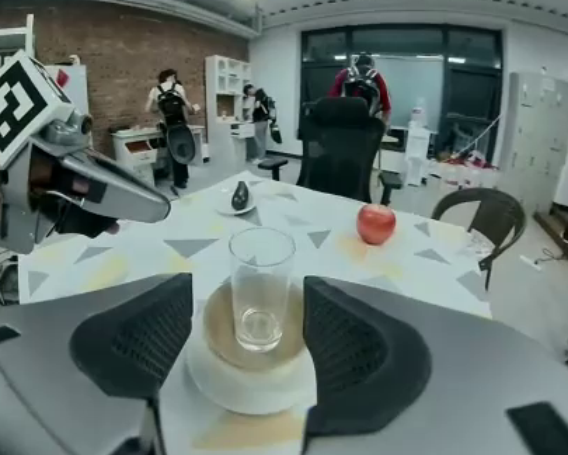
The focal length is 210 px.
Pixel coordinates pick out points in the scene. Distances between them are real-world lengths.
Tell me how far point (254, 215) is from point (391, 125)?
11.870ft

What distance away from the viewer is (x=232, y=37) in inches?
116.71

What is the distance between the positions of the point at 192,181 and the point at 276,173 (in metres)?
2.06

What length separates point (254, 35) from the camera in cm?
306.0

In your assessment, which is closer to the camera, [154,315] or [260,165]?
[154,315]

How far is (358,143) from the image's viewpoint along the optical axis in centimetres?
116.2

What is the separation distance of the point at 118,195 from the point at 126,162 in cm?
263.3

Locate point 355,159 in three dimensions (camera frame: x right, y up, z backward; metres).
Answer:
(0.429, 0.382, -1.193)

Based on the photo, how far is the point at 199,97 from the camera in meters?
2.97

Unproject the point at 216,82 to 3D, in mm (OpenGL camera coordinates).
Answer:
(-1078, 2381, -2843)

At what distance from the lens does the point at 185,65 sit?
8.194ft

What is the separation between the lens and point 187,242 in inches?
15.53

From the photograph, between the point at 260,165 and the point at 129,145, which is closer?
the point at 260,165

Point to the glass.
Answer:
[260, 287]

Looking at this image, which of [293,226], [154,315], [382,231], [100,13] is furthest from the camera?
[100,13]

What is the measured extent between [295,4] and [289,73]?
1286mm

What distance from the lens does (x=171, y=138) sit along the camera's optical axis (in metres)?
2.05

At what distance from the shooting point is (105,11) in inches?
46.05
